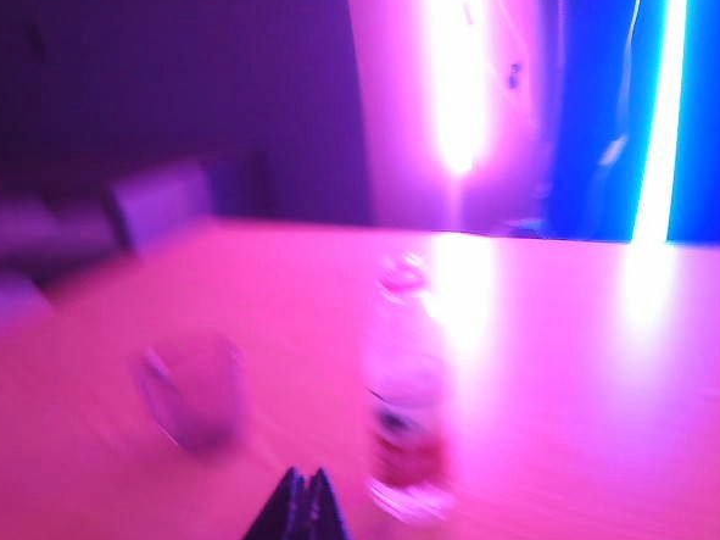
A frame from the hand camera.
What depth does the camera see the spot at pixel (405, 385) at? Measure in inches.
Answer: It's 15.6 inches away.
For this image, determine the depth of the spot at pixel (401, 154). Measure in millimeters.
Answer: The depth is 2007 millimeters.
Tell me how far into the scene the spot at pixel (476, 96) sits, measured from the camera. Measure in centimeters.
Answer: 177.2 centimeters.
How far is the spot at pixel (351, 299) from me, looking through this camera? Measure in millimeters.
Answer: Roughly 825 millimeters from the viewpoint.
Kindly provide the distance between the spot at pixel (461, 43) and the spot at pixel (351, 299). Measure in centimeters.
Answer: I get 120.6 centimeters.
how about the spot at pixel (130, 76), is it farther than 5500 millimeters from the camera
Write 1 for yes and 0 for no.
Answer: 0
